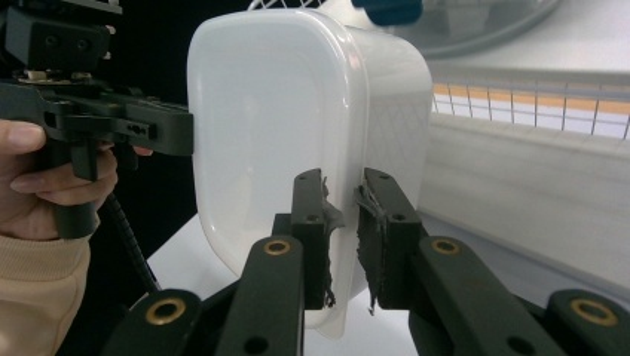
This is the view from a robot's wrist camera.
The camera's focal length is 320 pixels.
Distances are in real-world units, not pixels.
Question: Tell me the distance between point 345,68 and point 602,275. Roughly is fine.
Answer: Taking depth into account, point 345,68 and point 602,275 are 288 millimetres apart.

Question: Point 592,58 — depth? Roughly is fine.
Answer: In this image, the depth of point 592,58 is roughly 158 millimetres.

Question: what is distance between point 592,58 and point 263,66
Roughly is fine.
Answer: A straight line from point 592,58 to point 263,66 would be 161 millimetres long.

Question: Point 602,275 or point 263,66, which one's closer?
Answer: Measured from the camera, the closer of point 263,66 and point 602,275 is point 263,66.

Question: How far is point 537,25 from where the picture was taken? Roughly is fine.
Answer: From the lens, point 537,25 is about 192 millimetres away.

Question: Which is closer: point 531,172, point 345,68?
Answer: Looking at point 531,172 and point 345,68, what sits nearer the lens is point 345,68.

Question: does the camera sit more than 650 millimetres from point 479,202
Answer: no

